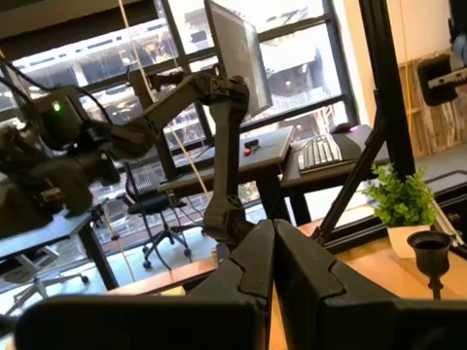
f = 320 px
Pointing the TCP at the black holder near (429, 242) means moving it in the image down.
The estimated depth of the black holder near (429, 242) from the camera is 25.3 cm.
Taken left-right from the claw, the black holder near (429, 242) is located 14.2 cm to the right.
